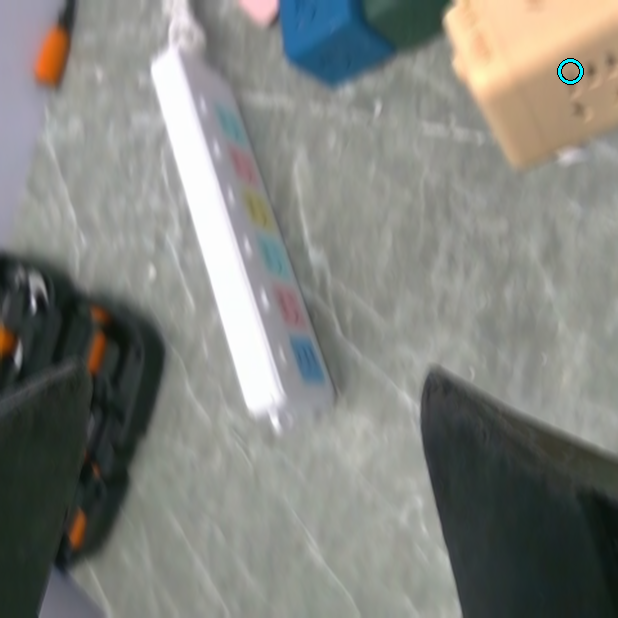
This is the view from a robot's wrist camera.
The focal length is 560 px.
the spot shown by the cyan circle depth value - 19.0 cm
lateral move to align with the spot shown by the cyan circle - 10.6 cm right
